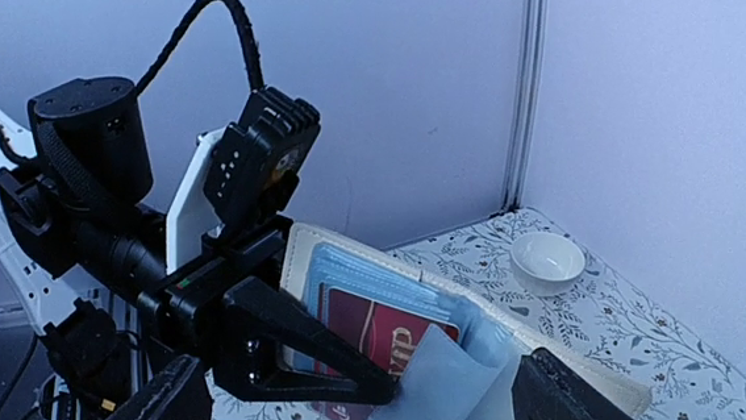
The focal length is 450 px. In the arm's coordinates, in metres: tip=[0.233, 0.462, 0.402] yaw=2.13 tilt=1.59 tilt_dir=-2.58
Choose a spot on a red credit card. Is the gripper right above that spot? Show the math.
Red credit card: pixel (387, 333)
Going straight down, the gripper lands: below the image
Error right in the image ≈ 0.010 m
Error up in the image ≈ 0.056 m
Image right, in the arm's axes = (cos(yaw), sin(yaw)) = (cos(2.13), sin(2.13)) = (-0.531, 0.848)
Image up, in the arm's axes = (-sin(yaw), cos(yaw)) = (-0.848, -0.531)
Move = error right × image right + error up × image up = 0.010 × (-0.531, 0.848) + 0.056 × (-0.848, -0.531) = (-0.053, -0.021) m
Goal = tip + move = (0.233, 0.462) + (-0.053, -0.021) = (0.180, 0.441) m
Distance to move = √((-0.053)² + (-0.021)²) = 0.057 m
Lined up (within 0.02 m)? 0.057 ≥ 0.02, so no
